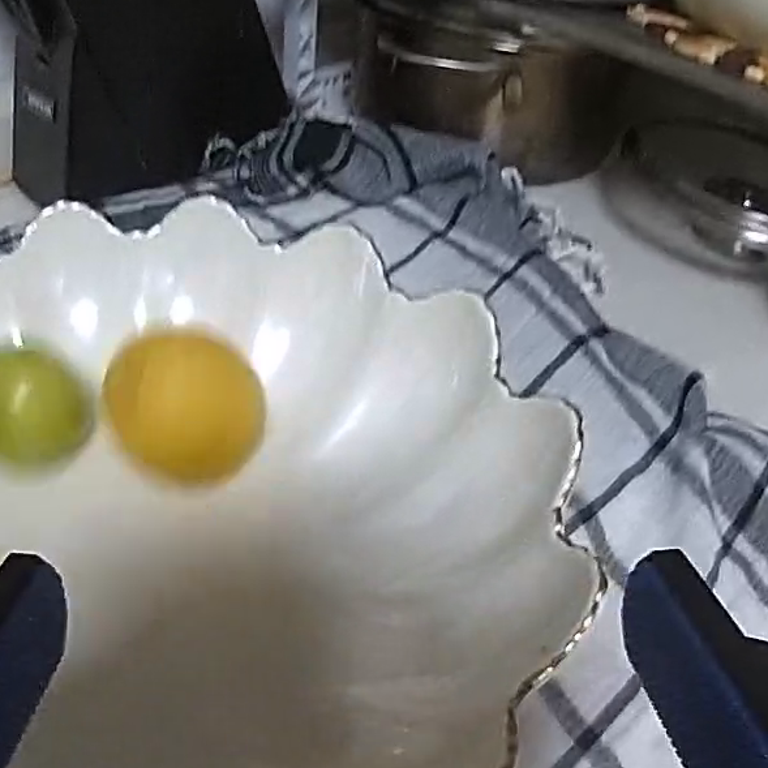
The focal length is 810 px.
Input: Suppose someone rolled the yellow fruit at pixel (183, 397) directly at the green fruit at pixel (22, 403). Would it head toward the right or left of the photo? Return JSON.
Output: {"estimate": "left"}
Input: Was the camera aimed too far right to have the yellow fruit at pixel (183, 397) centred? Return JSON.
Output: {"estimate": "yes"}
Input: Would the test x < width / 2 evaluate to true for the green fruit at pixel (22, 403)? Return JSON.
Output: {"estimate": "yes"}
